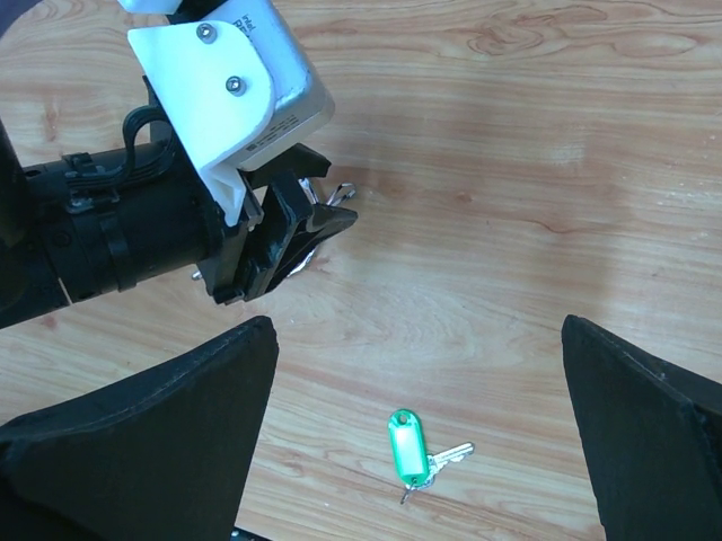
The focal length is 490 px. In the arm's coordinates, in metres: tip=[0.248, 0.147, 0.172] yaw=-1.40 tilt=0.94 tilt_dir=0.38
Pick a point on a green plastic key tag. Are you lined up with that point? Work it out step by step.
Green plastic key tag: pixel (408, 448)
Spot straight below the gripper: (485, 303)
Offset right in the image ≈ -0.050 m
Offset up in the image ≈ -0.093 m
Image right, in the arm's axes = (cos(yaw), sin(yaw)) = (cos(-1.40), sin(-1.40)) = (0.170, -0.985)
Image up, in the arm's axes = (-sin(yaw), cos(yaw)) = (0.985, 0.170)
Move = offset right × image right + offset up × image up = -0.050 × (0.170, -0.985) + (-0.093) × (0.985, 0.170) = (-0.100, 0.033) m
Goal = tip + move = (0.248, 0.147) + (-0.100, 0.033) = (0.148, 0.180) m
Length of the move = √((-0.100)² + 0.033²) = 0.105 m
Lined up (within 0.02 m)? 0.105 ≥ 0.02, so no
